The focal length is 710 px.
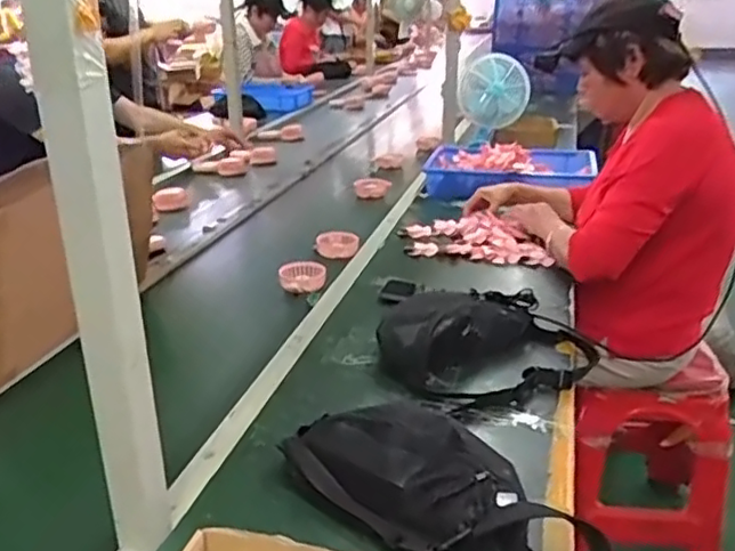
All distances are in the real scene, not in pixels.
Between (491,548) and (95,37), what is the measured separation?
1.847ft

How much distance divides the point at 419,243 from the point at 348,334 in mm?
424

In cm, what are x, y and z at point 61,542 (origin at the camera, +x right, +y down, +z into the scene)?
(-35.7, 31.1, 78.3)

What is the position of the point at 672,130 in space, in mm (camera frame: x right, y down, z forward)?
(486, -230, 1193)

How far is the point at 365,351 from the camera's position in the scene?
107.2cm

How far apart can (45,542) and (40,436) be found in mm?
164

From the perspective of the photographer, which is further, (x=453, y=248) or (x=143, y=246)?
(x=453, y=248)

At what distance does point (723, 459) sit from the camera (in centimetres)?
146.8

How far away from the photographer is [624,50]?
1.261 m

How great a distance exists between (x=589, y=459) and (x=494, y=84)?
1004mm

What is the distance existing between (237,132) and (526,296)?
1424 mm

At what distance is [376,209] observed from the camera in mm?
2166

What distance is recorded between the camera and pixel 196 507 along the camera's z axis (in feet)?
2.470

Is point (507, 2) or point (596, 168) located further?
point (507, 2)

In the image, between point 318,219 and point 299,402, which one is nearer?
point 299,402

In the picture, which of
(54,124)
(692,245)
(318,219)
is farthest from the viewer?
(318,219)

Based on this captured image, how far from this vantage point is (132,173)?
1163mm

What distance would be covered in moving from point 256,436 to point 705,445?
3.546ft

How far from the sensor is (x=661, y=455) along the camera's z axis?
1758 millimetres

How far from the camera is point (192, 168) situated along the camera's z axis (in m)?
2.009

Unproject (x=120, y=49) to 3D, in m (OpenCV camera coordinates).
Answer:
(-0.727, -0.662, 2.075)

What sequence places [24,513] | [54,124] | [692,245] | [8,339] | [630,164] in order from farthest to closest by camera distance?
1. [692,245]
2. [630,164]
3. [8,339]
4. [24,513]
5. [54,124]

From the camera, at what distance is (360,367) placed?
1.043m
